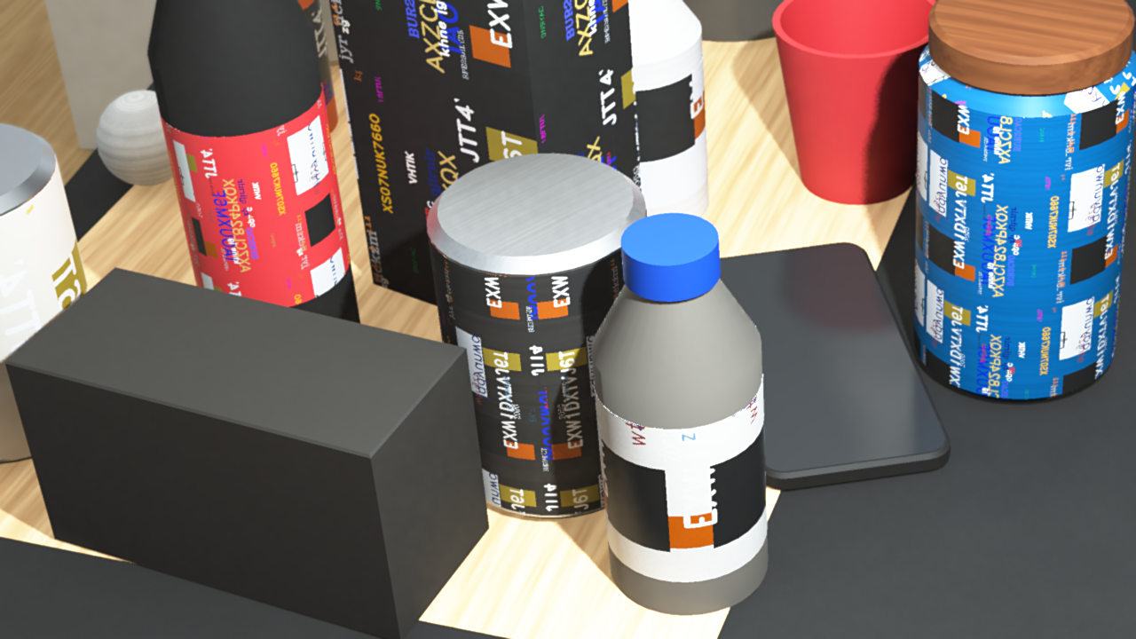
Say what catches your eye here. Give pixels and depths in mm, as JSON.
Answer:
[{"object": "phone", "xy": [833, 369], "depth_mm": 786}, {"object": "ball", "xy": [134, 139], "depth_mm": 926}]

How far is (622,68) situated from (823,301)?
120 mm

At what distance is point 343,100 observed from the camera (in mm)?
1008

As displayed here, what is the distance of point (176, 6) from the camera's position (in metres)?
0.733

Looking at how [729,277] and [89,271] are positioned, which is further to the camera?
[89,271]

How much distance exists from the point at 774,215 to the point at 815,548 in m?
0.214

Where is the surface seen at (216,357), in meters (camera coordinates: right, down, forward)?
(-0.117, 0.013, 0.700)

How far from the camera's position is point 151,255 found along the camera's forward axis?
90.6 cm

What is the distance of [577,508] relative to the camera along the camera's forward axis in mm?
733

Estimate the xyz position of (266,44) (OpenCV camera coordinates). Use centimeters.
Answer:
(-10.6, -9.6, 73.8)

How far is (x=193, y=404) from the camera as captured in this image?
0.679 m

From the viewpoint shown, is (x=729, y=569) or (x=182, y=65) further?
(x=182, y=65)

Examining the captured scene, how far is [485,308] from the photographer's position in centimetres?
69.0

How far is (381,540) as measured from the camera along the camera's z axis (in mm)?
669

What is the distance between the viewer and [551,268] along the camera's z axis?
67.7 centimetres

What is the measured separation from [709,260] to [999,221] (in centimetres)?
14.1

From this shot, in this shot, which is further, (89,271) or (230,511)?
(89,271)

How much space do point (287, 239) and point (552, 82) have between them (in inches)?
4.46
